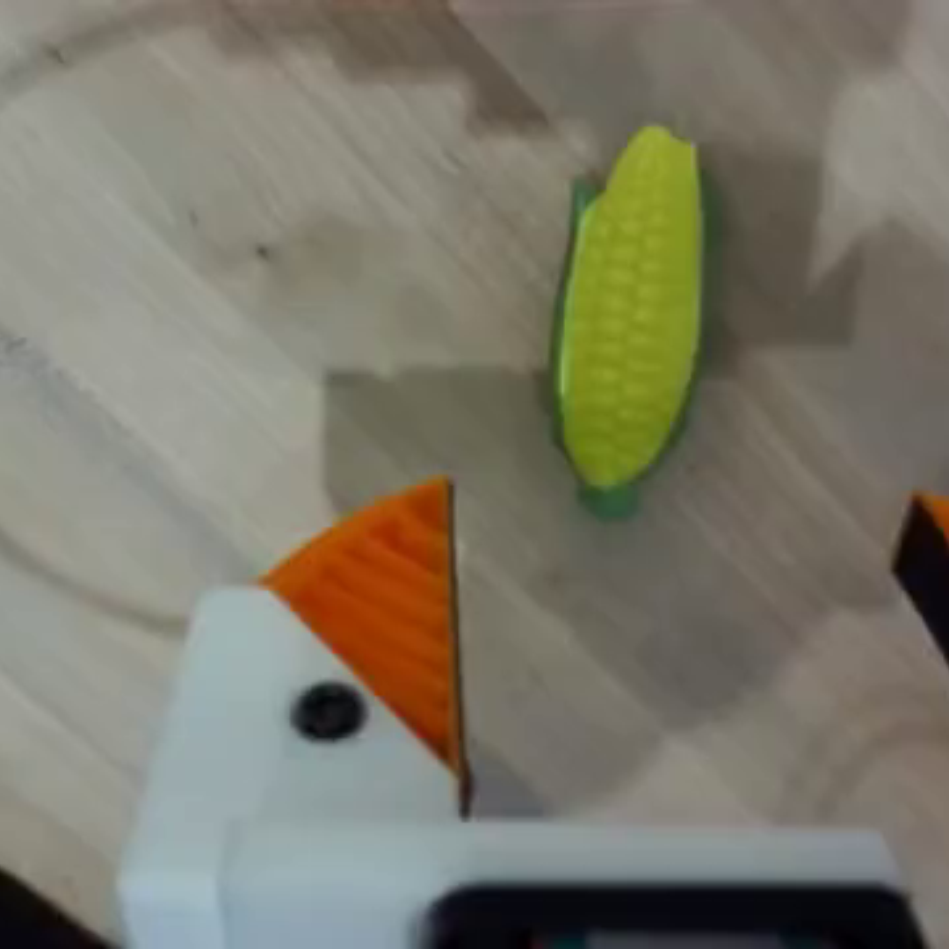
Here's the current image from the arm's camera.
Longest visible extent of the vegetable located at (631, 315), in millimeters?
96 millimeters
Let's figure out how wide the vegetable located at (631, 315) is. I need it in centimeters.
3.6 centimeters
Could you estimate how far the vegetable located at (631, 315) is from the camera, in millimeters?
231 millimeters
